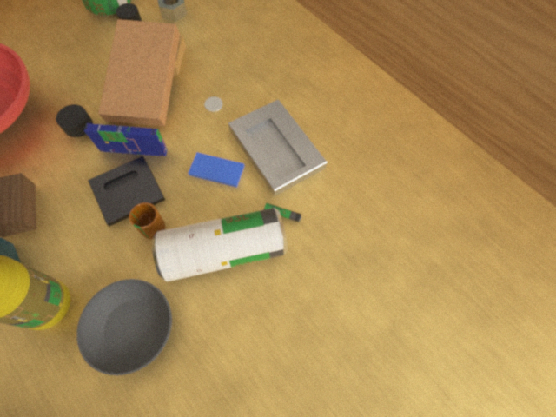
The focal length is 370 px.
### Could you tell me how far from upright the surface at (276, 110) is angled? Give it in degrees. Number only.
90

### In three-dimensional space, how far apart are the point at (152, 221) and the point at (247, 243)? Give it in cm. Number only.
13.0

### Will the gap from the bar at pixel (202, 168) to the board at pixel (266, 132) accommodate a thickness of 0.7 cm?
Yes.

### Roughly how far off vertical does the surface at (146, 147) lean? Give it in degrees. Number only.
0

